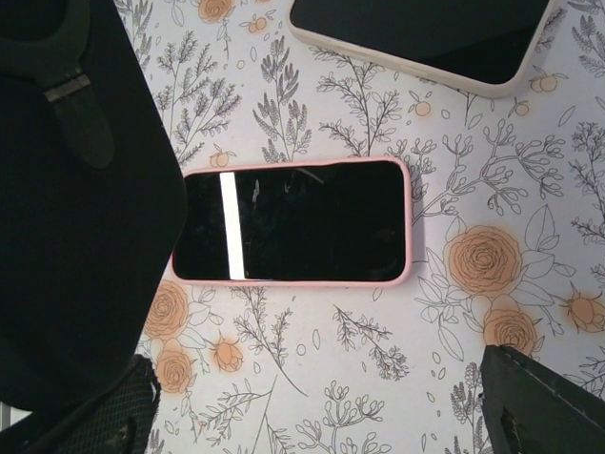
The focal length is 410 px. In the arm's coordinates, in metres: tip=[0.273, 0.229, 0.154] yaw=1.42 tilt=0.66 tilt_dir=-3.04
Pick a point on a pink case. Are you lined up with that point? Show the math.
Pink case: pixel (253, 282)
Where the gripper would land if lowered straight down: (374, 335)
Error right in the picture ≈ -0.069 m
Error up in the picture ≈ 0.031 m
Picture right, in the arm's axes = (cos(yaw), sin(yaw)) = (cos(1.42), sin(1.42)) = (0.150, 0.989)
Picture up, in the arm's axes = (-sin(yaw), cos(yaw)) = (-0.989, 0.150)
Move = error right · picture right + error up · picture up = -0.069 · (0.150, 0.989) + 0.031 · (-0.989, 0.150) = (-0.041, -0.064) m
Goal = tip + move = (0.273, 0.229) + (-0.041, -0.064) = (0.232, 0.165) m
Length of the move = √((-0.041)² + (-0.064)²) = 0.076 m
Lined up (within 0.02 m)? 0.076 ≥ 0.02, so no
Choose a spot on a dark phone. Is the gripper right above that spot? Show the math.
Dark phone: pixel (292, 222)
Where the gripper would land if lowered straight down: (374, 335)
Error right in the picture ≈ -0.045 m
Error up in the picture ≈ 0.066 m
Picture right, in the arm's axes = (cos(yaw), sin(yaw)) = (cos(1.42), sin(1.42)) = (0.150, 0.989)
Picture up, in the arm's axes = (-sin(yaw), cos(yaw)) = (-0.989, 0.150)
Move = error right · picture right + error up · picture up = -0.045 · (0.150, 0.989) + 0.066 · (-0.989, 0.150) = (-0.072, -0.035) m
Goal = tip + move = (0.273, 0.229) + (-0.072, -0.035) = (0.201, 0.194) m
Length of the move = √((-0.072)² + (-0.035)²) = 0.080 m
Lined up (within 0.02 m)? 0.080 ≥ 0.02, so no
